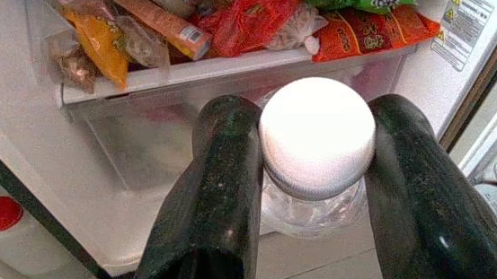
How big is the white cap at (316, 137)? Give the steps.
Real size: about 2.9 cm
Edge pixels: (316, 77), (316, 199)
Size in the image = 199 - 77 = 122 px
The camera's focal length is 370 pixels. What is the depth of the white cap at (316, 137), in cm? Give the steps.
Depth = focal length * real size / size in the image = 370 * 2.9 / 122 = 8.8 cm
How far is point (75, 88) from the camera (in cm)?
48.6
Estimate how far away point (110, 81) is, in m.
0.498
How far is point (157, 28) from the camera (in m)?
0.500
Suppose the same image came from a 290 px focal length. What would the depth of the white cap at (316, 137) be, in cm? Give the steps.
Depth = focal length * real size / size in the image = 290 * 2.9 / 122 = 6.9 cm
